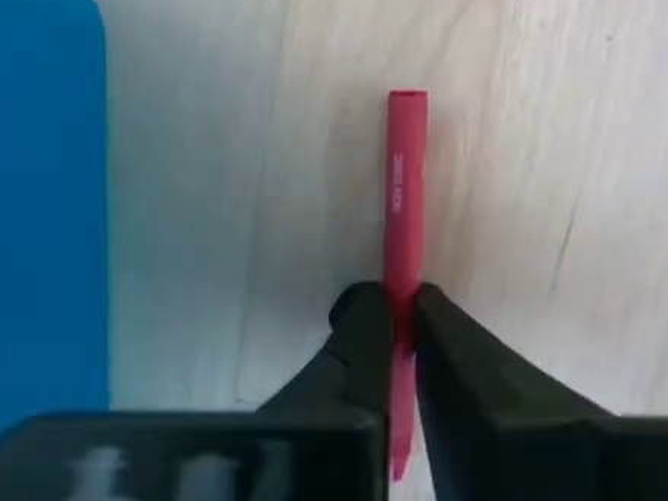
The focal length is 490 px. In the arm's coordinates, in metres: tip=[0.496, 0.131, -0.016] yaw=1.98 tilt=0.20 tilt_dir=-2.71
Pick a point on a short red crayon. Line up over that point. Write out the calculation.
Short red crayon: pixel (402, 181)
Spot straight below the gripper: (399, 306)
Gap right in the picture ≈ -0.001 m
Gap up in the picture ≈ 0.029 m
Picture right, in the arm's axes = (cos(yaw), sin(yaw)) = (cos(1.98), sin(1.98)) = (-0.398, 0.917)
Picture up, in the arm's axes = (-sin(yaw), cos(yaw)) = (-0.917, -0.398)
Move = gap right * picture right + gap up * picture up = -0.001 * (-0.398, 0.917) + 0.029 * (-0.917, -0.398) = (-0.026, -0.012) m
Goal = tip + move = (0.496, 0.131) + (-0.026, -0.012) = (0.470, 0.119) m
Distance to move = sqrt((-0.026)^2 + (-0.012)^2) = 0.029 m
Lined up already (within 0.02 m)? 0.029 >= 0.02, so no
